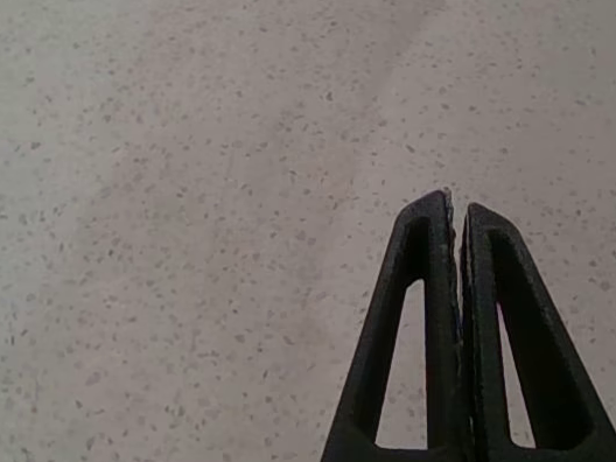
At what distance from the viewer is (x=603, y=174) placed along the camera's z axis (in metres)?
0.329

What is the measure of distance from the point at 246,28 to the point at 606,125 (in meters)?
0.179

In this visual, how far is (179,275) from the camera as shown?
0.313 meters

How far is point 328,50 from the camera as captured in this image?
37.2 cm

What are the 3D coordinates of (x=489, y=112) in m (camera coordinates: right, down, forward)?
(0.085, -0.055, 0.349)

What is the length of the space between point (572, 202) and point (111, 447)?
21.1 centimetres

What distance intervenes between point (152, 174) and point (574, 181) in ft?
0.608

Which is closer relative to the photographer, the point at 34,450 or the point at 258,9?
the point at 34,450

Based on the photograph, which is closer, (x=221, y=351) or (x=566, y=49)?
(x=221, y=351)

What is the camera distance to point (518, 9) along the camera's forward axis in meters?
0.382

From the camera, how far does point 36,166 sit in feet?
1.128

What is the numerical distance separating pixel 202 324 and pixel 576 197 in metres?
0.168

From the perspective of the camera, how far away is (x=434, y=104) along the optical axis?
1.156ft

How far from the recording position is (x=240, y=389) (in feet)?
0.946

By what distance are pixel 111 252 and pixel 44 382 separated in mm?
58

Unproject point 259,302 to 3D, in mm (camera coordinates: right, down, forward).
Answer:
(-19, 29, 305)

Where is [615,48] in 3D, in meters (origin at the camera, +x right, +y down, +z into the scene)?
(0.153, -0.091, 0.367)

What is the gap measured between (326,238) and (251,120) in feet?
0.233

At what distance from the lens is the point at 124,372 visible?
294 mm

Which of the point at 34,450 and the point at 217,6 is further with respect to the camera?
the point at 217,6

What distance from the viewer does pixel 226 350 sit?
296mm
